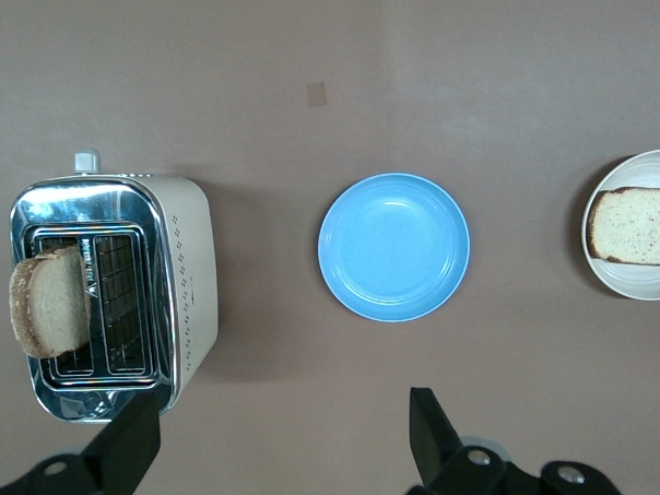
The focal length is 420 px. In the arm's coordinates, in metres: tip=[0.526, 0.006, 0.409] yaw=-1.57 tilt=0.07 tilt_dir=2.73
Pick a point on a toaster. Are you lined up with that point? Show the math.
Toaster: pixel (139, 227)
Where the gripper would land: (315, 234)
Error right in the picture ~ -0.160 m
Error up in the picture ~ 0.037 m
Picture right, in the arm's axes = (cos(yaw), sin(yaw)) = (cos(-1.57), sin(-1.57)) = (0.001, -1.000)
Picture up, in the arm's axes = (-sin(yaw), cos(yaw)) = (1.000, 0.001)
Move = error right * picture right + error up * picture up = -0.160 * (0.001, -1.000) + 0.037 * (1.000, 0.001) = (0.037, 0.160) m
Goal = tip + move = (0.526, 0.006) + (0.037, 0.160) = (0.563, 0.166) m
Length of the move = sqrt(0.037**2 + 0.160**2) = 0.164 m
Lined up (within 0.02 m)? 0.164 >= 0.02, so no
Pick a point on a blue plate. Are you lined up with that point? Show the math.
Blue plate: pixel (393, 246)
Where the gripper would land: (315, 234)
Error right in the picture ~ 0.106 m
Error up in the picture ~ -0.016 m
Picture right, in the arm's axes = (cos(yaw), sin(yaw)) = (cos(-1.57), sin(-1.57)) = (0.001, -1.000)
Picture up, in the arm's axes = (-sin(yaw), cos(yaw)) = (1.000, 0.001)
Move = error right * picture right + error up * picture up = 0.106 * (0.001, -1.000) + (-0.016) * (1.000, 0.001) = (-0.016, -0.106) m
Goal = tip + move = (0.526, 0.006) + (-0.016, -0.106) = (0.510, -0.100) m
Length of the move = sqrt((-0.016)**2 + (-0.106)**2) = 0.107 m
Lined up (within 0.02 m)? 0.107 >= 0.02, so no
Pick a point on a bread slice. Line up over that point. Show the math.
Bread slice: pixel (49, 303)
Where the gripper would land: (315, 234)
Error right in the picture ~ -0.237 m
Error up in the picture ~ -0.028 m
Picture right, in the arm's axes = (cos(yaw), sin(yaw)) = (cos(-1.57), sin(-1.57)) = (0.001, -1.000)
Picture up, in the arm's axes = (-sin(yaw), cos(yaw)) = (1.000, 0.001)
Move = error right * picture right + error up * picture up = -0.237 * (0.001, -1.000) + (-0.028) * (1.000, 0.001) = (-0.028, 0.237) m
Goal = tip + move = (0.526, 0.006) + (-0.028, 0.237) = (0.498, 0.243) m
Length of the move = sqrt((-0.028)**2 + 0.237**2) = 0.239 m
Lined up to begin with (within 0.02 m)? 0.239 >= 0.02, so no
